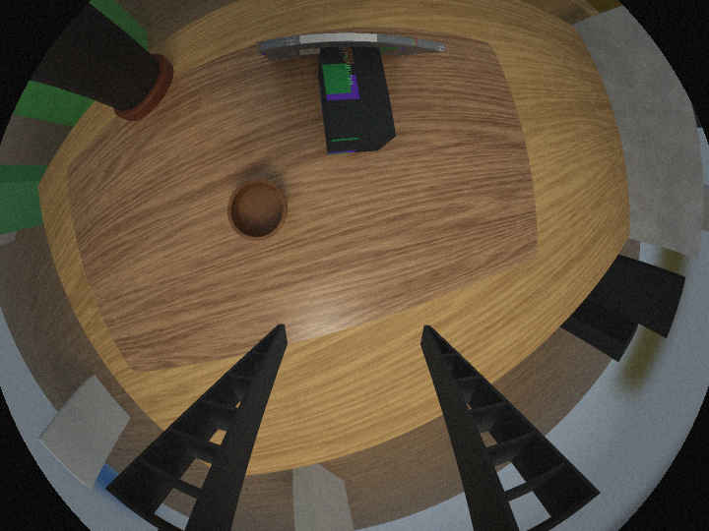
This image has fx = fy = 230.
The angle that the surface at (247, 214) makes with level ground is 0°.
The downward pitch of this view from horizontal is 73°.
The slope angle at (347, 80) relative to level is 0°.
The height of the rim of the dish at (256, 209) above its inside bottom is 1.8 cm.
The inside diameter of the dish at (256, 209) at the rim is 5.0 cm.
